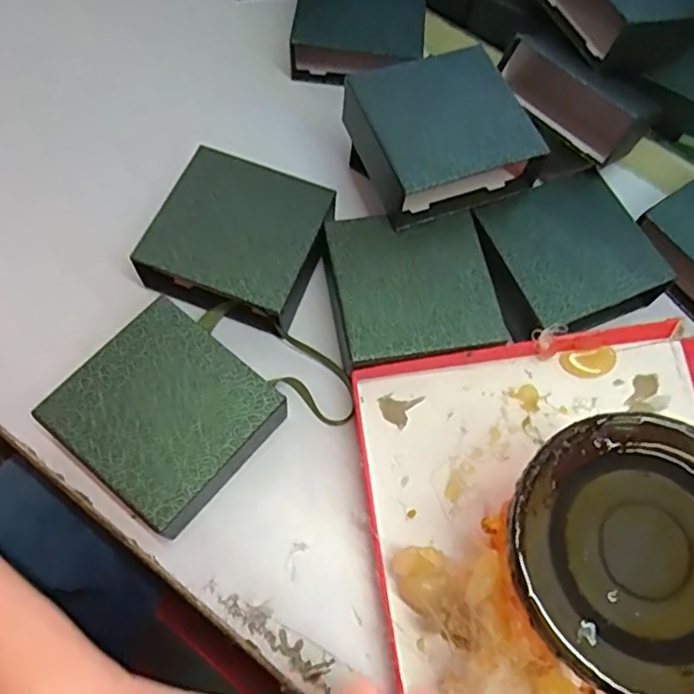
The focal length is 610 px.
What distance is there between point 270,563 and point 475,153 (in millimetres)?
251

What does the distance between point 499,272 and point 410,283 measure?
5.3 centimetres

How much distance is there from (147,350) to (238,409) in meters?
0.059

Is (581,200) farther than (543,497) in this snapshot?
Yes

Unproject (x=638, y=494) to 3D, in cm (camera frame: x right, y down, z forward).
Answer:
(12.9, 6.5, 26.8)

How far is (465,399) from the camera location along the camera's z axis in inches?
13.74

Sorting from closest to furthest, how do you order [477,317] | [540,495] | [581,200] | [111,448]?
[540,495]
[111,448]
[477,317]
[581,200]

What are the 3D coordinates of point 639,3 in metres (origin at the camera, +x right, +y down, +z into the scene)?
(0.192, -0.226, 0.399)

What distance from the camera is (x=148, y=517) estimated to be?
0.289 meters

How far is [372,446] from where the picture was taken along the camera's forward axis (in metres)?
0.340

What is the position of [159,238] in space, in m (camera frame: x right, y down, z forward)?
(-0.108, -0.063, 0.351)

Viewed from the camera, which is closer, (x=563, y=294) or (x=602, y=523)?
(x=602, y=523)

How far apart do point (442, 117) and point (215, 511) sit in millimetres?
255

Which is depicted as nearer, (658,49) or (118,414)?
(118,414)

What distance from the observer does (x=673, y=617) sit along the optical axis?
9.82 inches

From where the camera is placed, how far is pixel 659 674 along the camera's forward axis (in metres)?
0.235

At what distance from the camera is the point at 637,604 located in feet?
0.825

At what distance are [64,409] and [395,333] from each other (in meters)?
0.176

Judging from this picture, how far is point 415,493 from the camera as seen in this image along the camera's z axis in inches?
13.08

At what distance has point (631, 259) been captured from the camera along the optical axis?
367 millimetres

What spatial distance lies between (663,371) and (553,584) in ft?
0.544

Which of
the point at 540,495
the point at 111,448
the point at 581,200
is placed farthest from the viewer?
the point at 581,200

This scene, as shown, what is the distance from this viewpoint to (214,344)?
32.5 cm
